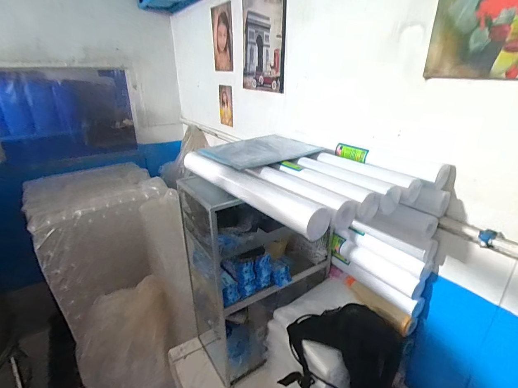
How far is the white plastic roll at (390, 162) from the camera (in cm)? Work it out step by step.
Opposite edges: (335, 153), (455, 179)
True size ~ 31.9 cm
Size in the image = sqrt((455 - 335)**2 + (179 - 153)**2) = 123 px
Focal length ~ 290 px
Depth = focal length * true size / size in the image = 290 * 31.9 / 123 = 75.2 cm
